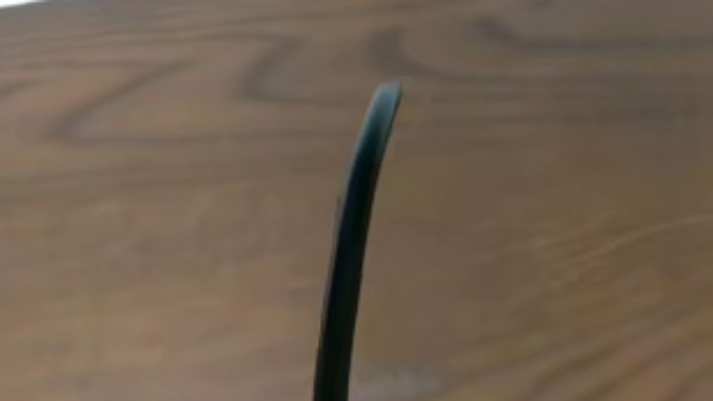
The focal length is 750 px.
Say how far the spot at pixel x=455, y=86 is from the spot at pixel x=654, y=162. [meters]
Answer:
0.138 m
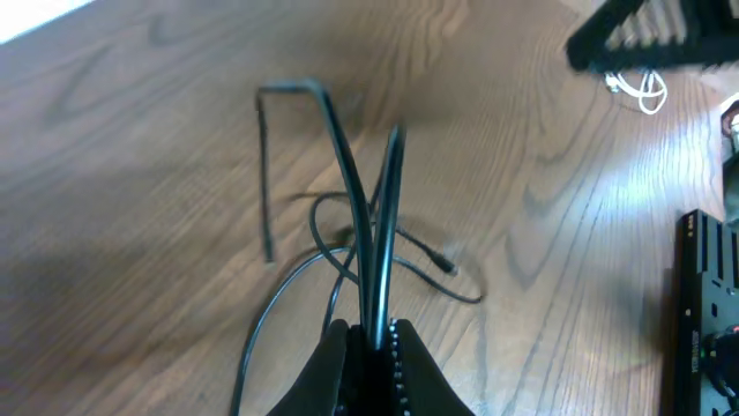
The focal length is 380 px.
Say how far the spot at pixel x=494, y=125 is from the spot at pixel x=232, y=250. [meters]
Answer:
0.349 m
